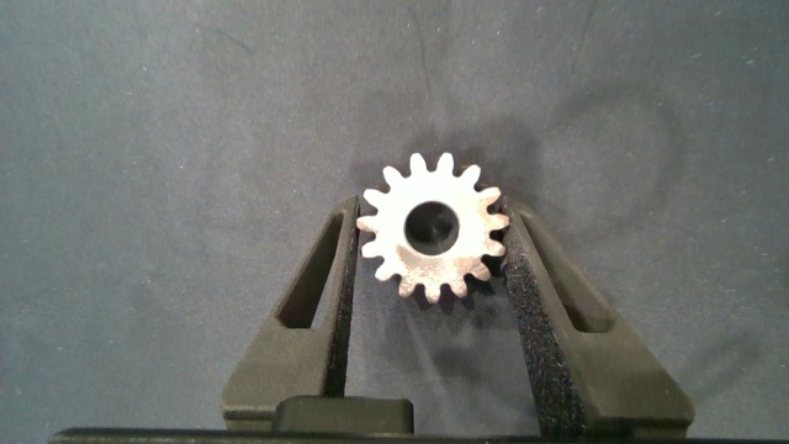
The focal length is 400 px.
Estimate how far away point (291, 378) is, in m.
0.068
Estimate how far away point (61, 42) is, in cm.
14.4
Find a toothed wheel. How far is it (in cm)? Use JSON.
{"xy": [432, 226], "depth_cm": 12.8}
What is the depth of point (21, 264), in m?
0.157
